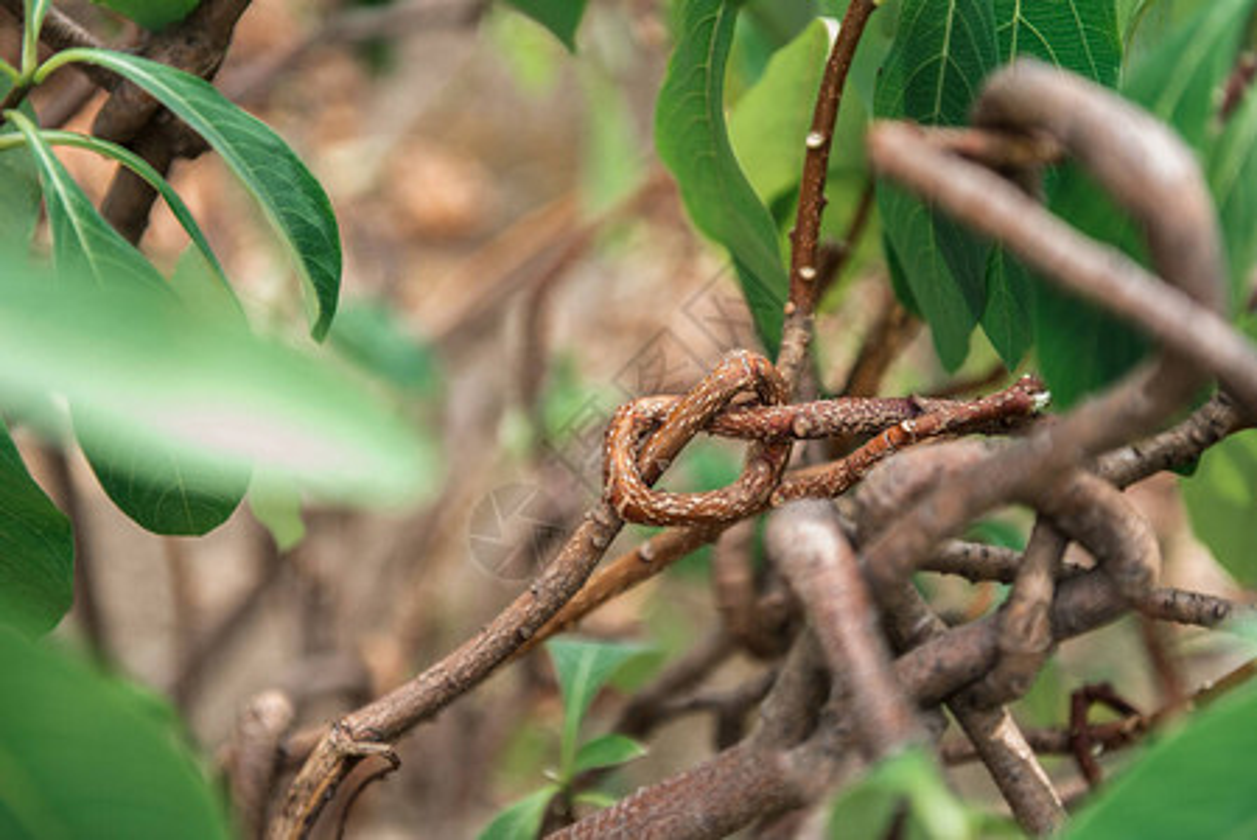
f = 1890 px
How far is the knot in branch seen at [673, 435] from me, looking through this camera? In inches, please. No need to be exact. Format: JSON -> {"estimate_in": 17}
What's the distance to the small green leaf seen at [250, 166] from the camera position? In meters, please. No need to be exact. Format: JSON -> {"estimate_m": 0.48}
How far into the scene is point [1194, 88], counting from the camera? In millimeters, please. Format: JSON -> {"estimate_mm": 376}
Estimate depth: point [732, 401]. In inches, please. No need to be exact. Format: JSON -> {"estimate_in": 17}
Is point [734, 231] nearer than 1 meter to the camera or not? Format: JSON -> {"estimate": true}
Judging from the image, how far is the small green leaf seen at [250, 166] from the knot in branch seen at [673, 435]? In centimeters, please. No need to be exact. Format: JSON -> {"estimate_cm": 14}
